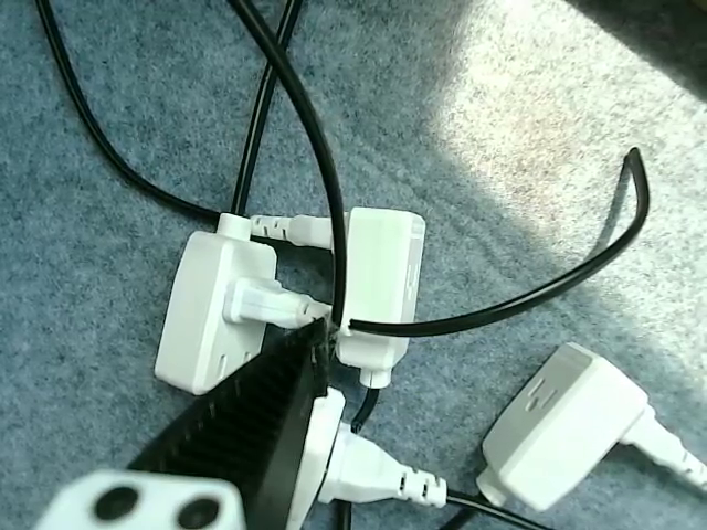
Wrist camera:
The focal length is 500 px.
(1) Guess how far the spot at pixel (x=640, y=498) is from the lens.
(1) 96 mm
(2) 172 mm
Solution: (2)
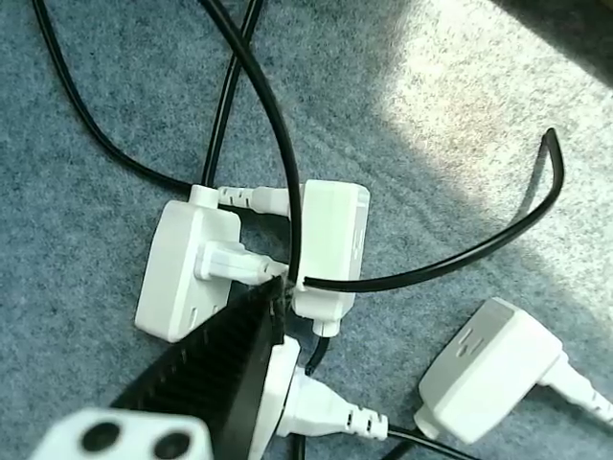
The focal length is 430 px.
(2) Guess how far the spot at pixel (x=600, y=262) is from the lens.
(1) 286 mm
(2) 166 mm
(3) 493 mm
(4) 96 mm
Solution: (2)
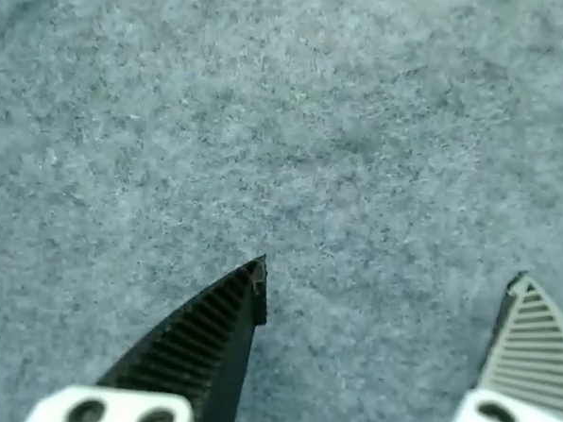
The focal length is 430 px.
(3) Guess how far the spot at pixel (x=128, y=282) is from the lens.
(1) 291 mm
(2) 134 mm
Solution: (2)
